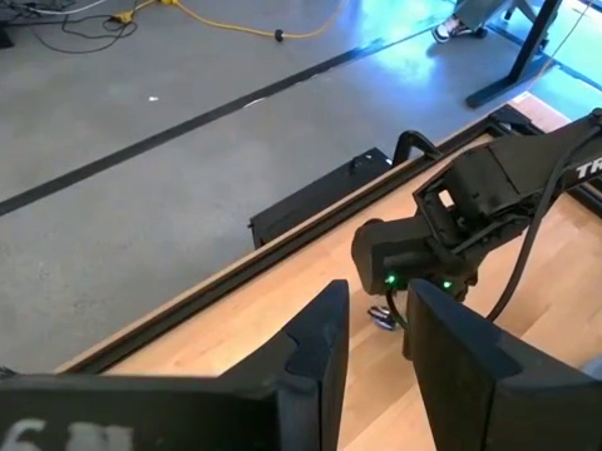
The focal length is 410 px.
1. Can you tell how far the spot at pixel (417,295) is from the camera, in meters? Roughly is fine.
0.1
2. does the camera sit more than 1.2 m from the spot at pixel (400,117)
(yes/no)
yes
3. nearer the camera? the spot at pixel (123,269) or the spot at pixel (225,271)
spot at pixel (225,271)
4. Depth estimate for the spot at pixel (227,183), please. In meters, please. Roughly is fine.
1.7
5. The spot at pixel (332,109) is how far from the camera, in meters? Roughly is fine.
2.0
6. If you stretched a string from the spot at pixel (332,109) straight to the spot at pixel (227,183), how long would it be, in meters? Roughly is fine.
0.7
